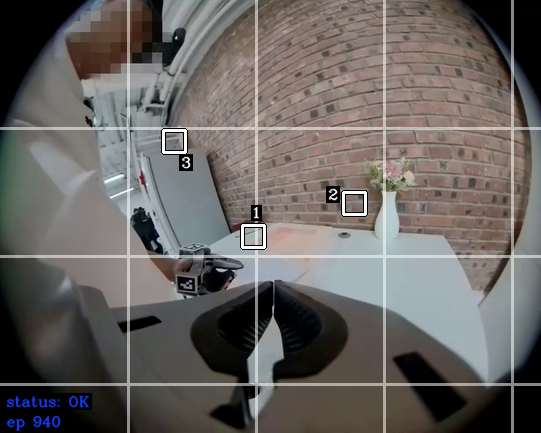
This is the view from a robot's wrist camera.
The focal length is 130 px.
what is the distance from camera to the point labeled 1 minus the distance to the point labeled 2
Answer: 0.286 meters
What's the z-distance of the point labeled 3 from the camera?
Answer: 1.518 meters
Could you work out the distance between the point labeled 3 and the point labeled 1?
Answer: 1.978 meters
